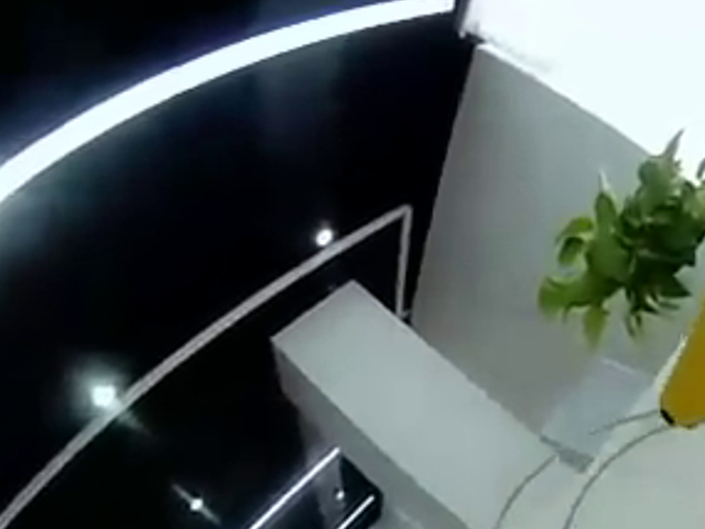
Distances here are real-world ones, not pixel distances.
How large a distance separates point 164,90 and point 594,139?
76.96 inches

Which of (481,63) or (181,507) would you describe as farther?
(181,507)

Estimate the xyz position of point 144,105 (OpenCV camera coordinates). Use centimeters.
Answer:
(-79.1, -60.2, 176.0)

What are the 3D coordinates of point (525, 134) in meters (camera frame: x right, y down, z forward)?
(0.888, -0.733, 2.697)

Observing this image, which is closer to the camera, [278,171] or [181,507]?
[278,171]

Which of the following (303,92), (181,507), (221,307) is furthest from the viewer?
(181,507)

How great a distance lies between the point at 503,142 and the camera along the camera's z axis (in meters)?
2.833

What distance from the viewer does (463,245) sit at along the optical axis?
3.441 metres

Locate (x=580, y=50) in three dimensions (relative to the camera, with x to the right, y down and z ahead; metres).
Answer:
(1.019, -1.121, 2.294)

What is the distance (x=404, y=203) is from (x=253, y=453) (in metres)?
2.298

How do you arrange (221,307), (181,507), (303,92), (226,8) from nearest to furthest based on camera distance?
(226,8)
(303,92)
(221,307)
(181,507)

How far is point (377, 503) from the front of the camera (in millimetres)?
4618

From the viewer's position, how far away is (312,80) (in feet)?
8.369

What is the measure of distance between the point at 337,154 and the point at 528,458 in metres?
2.073

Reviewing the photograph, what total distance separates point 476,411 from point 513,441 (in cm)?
28.8

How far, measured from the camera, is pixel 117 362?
2.693m

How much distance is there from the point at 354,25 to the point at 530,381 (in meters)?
2.625

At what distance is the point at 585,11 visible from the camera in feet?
7.145

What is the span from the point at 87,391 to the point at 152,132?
1.414 m

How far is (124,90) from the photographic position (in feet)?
5.546

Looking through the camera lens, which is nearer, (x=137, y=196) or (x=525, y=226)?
(x=137, y=196)

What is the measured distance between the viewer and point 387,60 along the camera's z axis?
107.12 inches

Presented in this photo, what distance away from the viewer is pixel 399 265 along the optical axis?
3.829 meters
